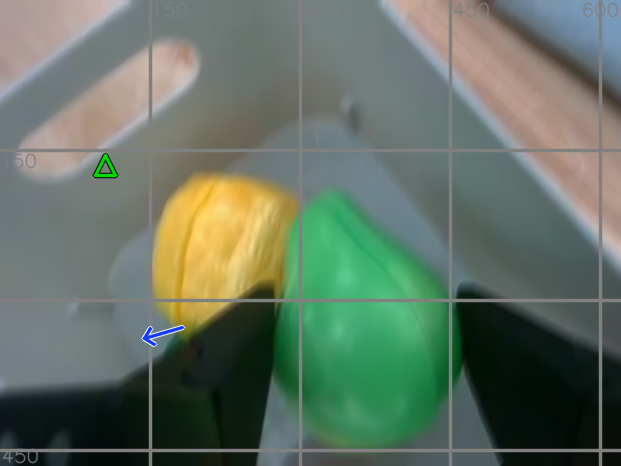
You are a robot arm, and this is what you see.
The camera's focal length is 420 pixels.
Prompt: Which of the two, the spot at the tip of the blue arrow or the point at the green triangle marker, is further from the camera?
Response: The spot at the tip of the blue arrow

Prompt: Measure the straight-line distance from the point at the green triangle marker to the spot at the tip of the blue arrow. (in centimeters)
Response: 7.0 cm

